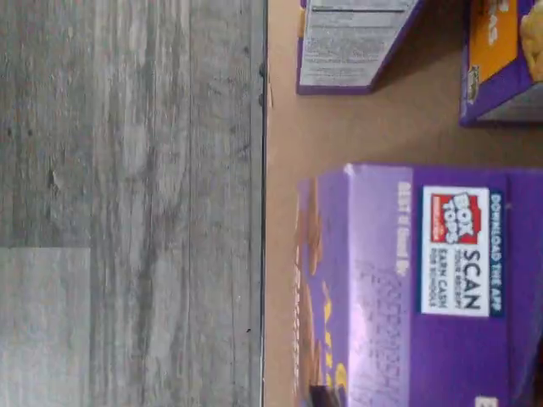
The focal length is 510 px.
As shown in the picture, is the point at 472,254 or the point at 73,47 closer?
the point at 472,254

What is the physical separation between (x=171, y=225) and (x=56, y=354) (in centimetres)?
13.2

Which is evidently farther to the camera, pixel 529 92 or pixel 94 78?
pixel 94 78

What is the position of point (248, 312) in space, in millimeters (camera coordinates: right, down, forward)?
(-24, 77, 393)

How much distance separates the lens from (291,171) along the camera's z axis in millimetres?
328

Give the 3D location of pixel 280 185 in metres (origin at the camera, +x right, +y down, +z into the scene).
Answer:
(0.001, -0.018, 0.328)

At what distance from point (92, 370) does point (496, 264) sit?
1.146 ft

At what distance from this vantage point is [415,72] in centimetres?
32.6

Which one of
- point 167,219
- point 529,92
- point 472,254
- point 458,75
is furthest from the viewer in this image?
point 167,219

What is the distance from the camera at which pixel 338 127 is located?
1.075 ft

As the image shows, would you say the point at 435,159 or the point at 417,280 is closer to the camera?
the point at 417,280

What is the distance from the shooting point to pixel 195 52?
398mm

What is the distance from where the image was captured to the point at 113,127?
0.40 metres

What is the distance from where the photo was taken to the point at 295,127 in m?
0.33

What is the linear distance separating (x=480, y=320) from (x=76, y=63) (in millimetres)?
371

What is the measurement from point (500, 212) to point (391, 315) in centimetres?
3.6

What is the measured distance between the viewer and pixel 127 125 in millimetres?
397

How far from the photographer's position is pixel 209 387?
1.285ft

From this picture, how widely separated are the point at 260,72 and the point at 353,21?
7.65 inches

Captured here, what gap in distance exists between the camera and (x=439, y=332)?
12.3 cm

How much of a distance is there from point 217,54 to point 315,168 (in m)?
0.14

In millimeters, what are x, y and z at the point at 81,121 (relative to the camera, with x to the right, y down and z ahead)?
(-153, -70, 397)

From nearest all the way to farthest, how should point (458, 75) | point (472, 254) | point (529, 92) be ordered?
point (472, 254)
point (529, 92)
point (458, 75)
